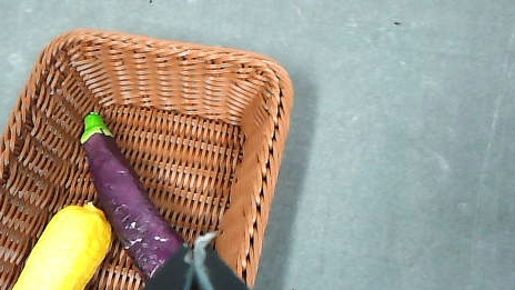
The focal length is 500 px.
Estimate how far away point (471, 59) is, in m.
0.418
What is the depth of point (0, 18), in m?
0.481
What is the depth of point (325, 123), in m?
0.407
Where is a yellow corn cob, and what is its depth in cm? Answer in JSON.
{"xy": [70, 251], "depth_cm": 31.9}
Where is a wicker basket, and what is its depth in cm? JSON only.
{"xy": [198, 115], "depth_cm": 40.5}
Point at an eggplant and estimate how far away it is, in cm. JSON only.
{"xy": [141, 229], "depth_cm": 32.8}
